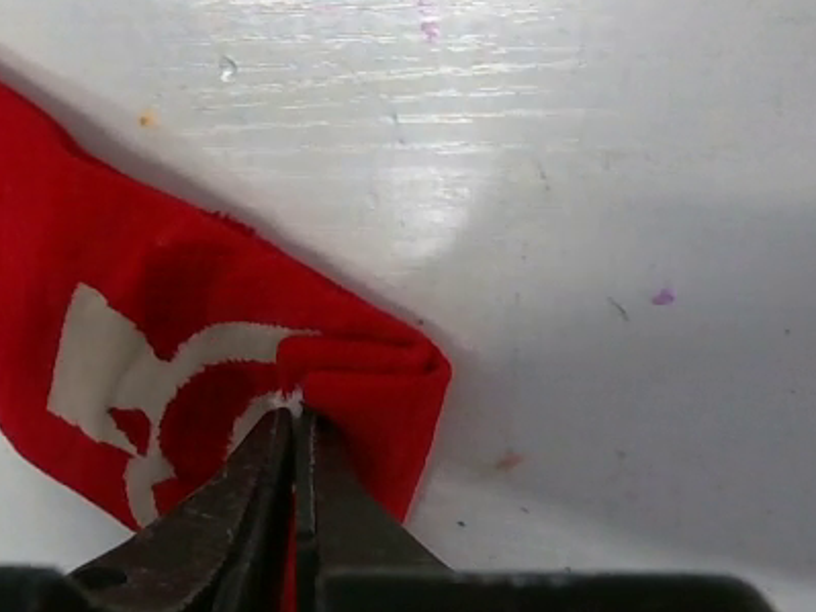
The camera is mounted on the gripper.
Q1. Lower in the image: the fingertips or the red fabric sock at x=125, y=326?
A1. The fingertips.

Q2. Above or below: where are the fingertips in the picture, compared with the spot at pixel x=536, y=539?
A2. Above.

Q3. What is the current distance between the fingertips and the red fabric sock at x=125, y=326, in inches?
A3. 1.7 inches.

